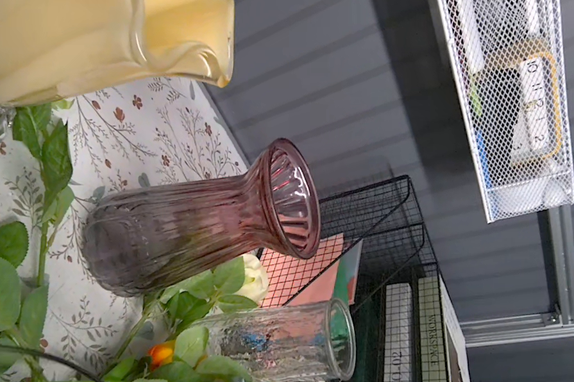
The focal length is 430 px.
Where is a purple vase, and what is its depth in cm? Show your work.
Location: (163, 233)
Edges: (88, 266), (314, 191)
Apparent size = sqrt((314 - 88)^2 + (266 - 191)^2) = 238 px
True size ≈ 22.6 cm
Depth = focal length * true size / apparent size = 430 * 22.6 / 238 = 40.8 cm
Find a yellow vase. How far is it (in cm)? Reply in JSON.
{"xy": [99, 0], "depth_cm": 21.2}
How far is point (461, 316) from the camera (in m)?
0.91
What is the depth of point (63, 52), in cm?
24.8
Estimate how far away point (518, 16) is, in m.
0.46
